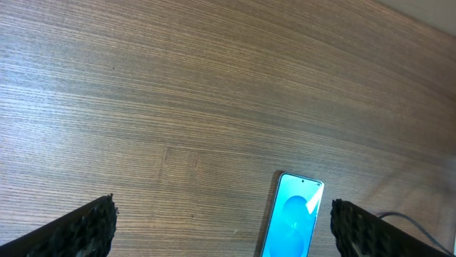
up-down alignment to the phone, tool frame = 0.169 metres down.
the phone distance along gripper axis = 0.158 metres.
required lateral move for the phone = Right.
